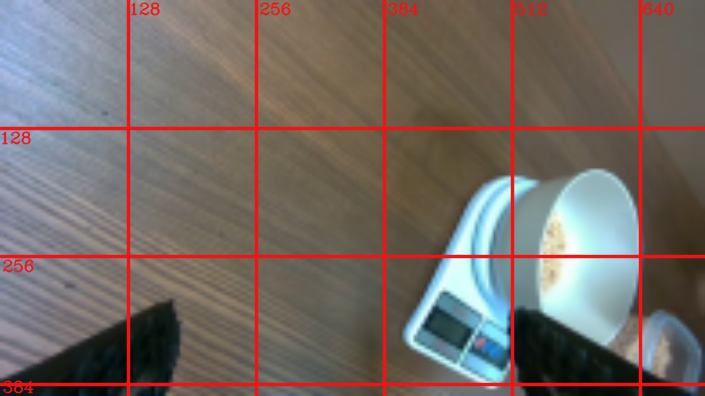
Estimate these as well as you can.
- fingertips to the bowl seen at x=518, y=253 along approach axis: 187 millimetres.
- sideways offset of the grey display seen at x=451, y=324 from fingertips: 96 millimetres right.
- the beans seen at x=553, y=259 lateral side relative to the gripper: Right.
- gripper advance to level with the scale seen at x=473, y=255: 224 millimetres.
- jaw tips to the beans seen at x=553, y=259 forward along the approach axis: 248 millimetres.
